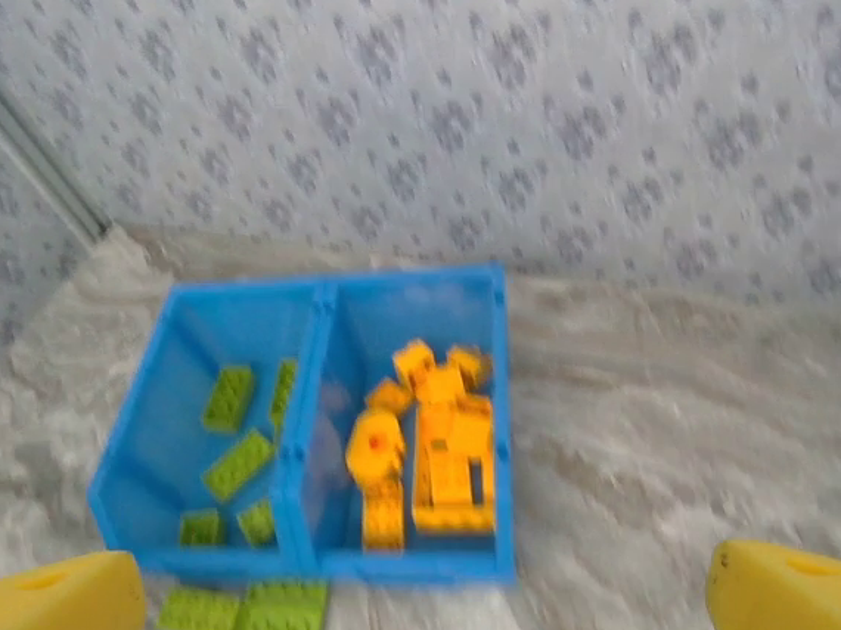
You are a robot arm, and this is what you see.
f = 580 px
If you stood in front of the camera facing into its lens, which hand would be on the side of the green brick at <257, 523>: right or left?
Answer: Right
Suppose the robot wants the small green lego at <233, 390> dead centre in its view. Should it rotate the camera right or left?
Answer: Left
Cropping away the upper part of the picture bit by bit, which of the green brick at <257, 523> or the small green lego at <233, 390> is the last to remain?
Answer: The green brick
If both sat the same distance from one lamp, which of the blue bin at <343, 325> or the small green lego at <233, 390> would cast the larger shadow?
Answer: The blue bin
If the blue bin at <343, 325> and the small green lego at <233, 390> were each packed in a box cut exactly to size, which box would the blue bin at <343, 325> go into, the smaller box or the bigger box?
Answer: The bigger box
